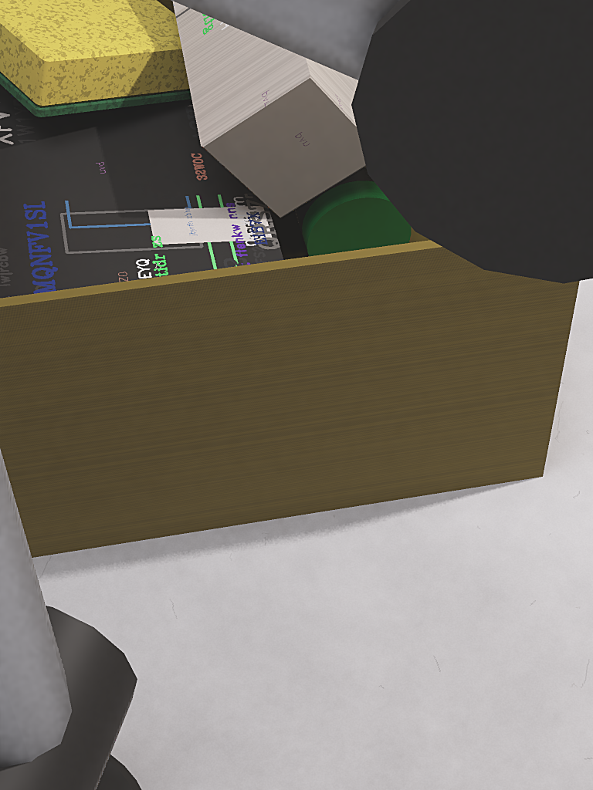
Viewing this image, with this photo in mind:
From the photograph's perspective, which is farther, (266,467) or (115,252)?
(115,252)

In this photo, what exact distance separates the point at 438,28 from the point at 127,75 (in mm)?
587

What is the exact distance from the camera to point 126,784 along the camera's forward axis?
0.612m

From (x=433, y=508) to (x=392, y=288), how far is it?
152 mm

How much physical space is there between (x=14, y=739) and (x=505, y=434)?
1.077ft

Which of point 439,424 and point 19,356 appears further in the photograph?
point 439,424

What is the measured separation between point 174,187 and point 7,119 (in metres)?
0.110

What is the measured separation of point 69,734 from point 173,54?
0.452 meters

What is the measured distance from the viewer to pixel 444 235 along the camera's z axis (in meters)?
0.306

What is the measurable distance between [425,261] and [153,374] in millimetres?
130

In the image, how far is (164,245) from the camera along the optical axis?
2.598 feet

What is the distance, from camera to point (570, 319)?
2.246 ft

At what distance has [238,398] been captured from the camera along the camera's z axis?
0.679m

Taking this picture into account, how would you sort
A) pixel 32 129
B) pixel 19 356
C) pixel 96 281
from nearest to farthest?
pixel 19 356
pixel 96 281
pixel 32 129

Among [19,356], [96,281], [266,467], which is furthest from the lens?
[96,281]

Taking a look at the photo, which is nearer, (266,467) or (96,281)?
(266,467)

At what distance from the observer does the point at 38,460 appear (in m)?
0.682

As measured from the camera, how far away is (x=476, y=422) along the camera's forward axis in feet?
2.380

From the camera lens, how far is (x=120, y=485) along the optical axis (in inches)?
27.84

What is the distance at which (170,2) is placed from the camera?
97.4 centimetres

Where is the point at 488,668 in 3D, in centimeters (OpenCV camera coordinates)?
(8.9, 12.7, 69.0)

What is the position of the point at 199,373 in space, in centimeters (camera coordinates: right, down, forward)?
(-4.3, -1.0, 66.2)

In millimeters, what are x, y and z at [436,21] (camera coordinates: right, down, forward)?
(26, -68, 270)
